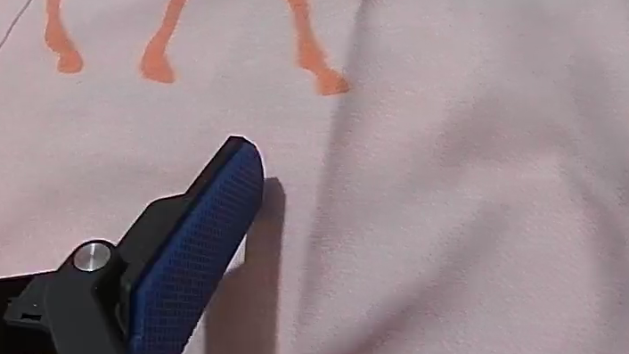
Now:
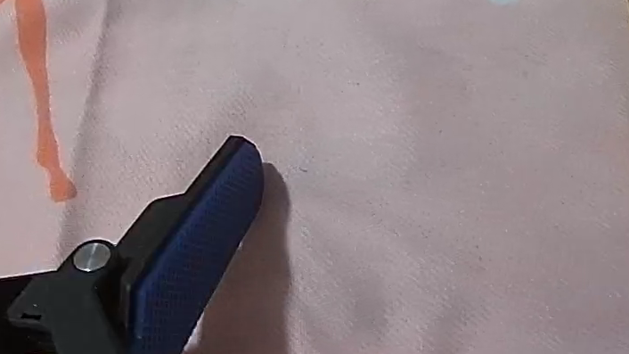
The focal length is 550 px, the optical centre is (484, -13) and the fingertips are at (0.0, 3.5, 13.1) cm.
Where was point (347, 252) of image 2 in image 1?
[616, 136]
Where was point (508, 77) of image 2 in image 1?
out of view
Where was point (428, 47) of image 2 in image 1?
out of view
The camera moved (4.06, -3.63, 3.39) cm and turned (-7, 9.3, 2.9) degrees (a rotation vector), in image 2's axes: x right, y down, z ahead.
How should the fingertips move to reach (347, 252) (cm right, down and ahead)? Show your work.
In image 1: (616, 136)
Lens distortion: too large to triangulate
Estimated depth ≈ 10.4 cm
Right of the camera ≈ -2.9 cm
Down from the camera ≈ 5.6 cm
Offset = (right, down, depth) − fingertips = (-2.9, 5.6, 10.4) − (0.0, 3.5, 13.1) = (-2.9, 2.1, -2.7) cm
Would the fingertips close on that exact spot? maybe
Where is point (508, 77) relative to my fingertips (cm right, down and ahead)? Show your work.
In image 1: out of view, so can't triangulate
Estimated depth ≈ 13.9 cm
Right of the camera = (x − centre x) × depth ÷ focal length = (508 − 484) × 13.9 ÷ 550 = 0.6 cm
Down from the camera = (y − centre y) × depth ÷ focal length = (77 − (-13)) × 13.9 ÷ 550 = 2.3 cm
Offset = (right, down, depth) − fingertips = (0.6, 2.3, 13.9) − (0.0, 3.5, 13.1) = (0.6, -1.2, 0.8) cm
Would the fingertips close on that exact spot? maybe
